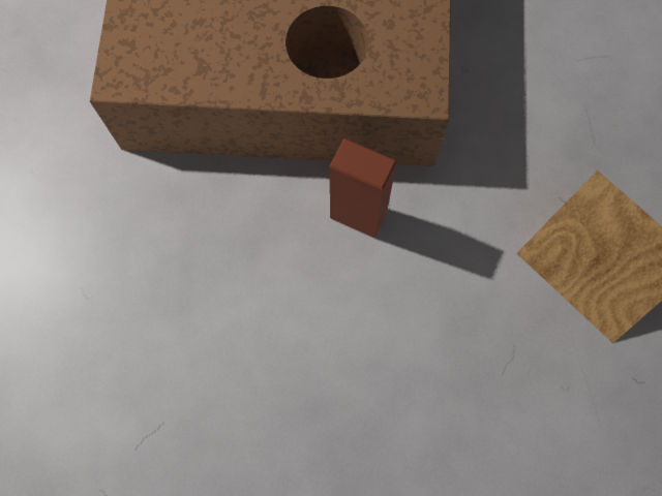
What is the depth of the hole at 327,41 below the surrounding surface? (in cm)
3.8

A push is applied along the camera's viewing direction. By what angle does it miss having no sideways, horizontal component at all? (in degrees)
17

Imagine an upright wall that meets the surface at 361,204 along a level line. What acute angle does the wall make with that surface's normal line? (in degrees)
90

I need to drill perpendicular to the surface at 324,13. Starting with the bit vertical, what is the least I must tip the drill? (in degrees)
90

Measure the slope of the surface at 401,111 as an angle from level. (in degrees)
2

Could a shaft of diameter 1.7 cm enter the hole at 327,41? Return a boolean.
true

